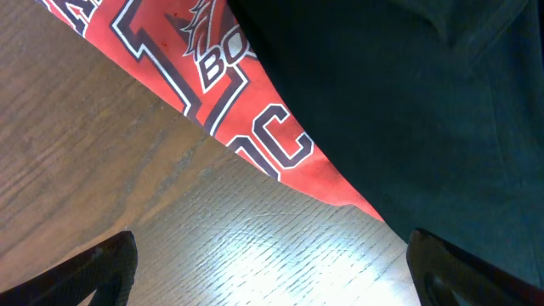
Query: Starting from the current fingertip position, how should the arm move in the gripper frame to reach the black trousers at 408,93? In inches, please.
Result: right: 4.0 inches, then up: 1.0 inches, then forward: 5.1 inches
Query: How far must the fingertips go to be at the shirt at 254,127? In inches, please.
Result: 4.8 inches
